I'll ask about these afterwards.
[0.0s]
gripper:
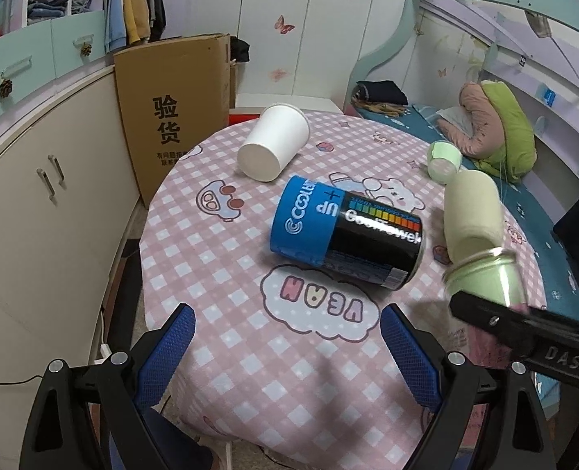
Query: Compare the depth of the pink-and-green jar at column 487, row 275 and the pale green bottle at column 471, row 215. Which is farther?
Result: pale green bottle
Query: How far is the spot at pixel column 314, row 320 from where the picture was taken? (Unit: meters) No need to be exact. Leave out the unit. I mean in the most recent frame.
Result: 0.18
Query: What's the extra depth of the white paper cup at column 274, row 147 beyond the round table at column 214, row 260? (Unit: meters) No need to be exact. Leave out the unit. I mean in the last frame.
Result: 0.05
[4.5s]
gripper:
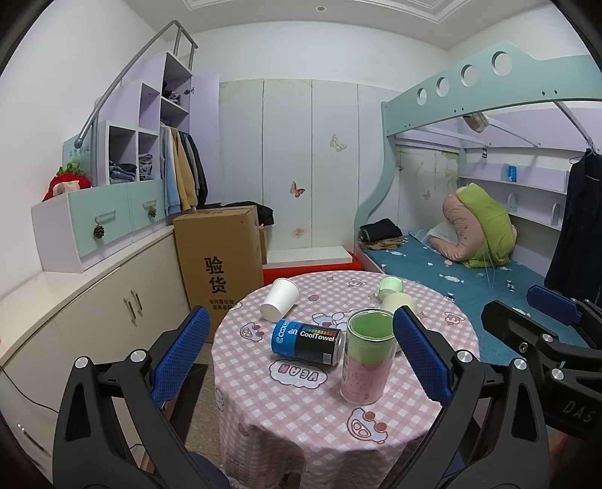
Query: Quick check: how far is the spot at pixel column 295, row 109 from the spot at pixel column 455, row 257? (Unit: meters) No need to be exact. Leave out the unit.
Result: 1.65
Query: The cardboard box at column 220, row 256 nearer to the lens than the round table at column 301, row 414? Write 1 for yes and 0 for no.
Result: 0
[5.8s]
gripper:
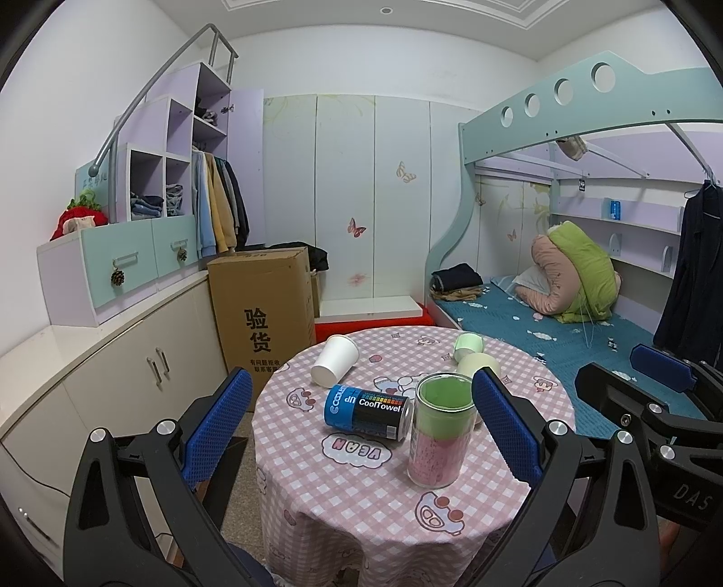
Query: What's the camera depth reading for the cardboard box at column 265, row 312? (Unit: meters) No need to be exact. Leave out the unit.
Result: 1.18
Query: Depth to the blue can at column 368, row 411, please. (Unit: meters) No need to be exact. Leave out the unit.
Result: 0.34
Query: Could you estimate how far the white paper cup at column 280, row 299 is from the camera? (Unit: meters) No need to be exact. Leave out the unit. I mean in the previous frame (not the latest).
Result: 0.48
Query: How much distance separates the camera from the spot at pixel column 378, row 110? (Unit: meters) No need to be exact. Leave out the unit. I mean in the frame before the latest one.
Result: 1.69
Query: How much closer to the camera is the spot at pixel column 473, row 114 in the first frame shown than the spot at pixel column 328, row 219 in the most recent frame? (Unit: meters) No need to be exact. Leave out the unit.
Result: 0.68
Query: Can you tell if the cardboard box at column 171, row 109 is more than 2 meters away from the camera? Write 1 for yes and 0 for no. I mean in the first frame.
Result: 0
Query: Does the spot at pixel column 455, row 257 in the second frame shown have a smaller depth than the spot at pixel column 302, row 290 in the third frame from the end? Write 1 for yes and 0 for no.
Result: 0
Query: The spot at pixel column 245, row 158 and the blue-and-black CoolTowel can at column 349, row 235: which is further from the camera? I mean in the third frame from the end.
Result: spot at pixel column 245, row 158
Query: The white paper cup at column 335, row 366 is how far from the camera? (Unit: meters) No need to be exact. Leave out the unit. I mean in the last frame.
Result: 0.47
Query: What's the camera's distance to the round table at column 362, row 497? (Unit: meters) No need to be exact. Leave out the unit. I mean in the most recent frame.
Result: 0.25
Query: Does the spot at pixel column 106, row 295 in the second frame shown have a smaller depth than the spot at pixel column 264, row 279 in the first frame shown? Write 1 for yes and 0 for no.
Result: 0
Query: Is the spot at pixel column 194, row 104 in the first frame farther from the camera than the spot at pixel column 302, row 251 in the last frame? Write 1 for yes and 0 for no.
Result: 0
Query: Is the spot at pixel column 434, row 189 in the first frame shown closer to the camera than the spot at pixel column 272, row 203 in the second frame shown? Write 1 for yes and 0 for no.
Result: 1
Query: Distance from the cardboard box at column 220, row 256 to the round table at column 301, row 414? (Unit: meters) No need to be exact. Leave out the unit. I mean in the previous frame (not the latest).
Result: 1.03
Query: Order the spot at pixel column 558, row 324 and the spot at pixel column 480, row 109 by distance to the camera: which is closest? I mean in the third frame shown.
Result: spot at pixel column 558, row 324
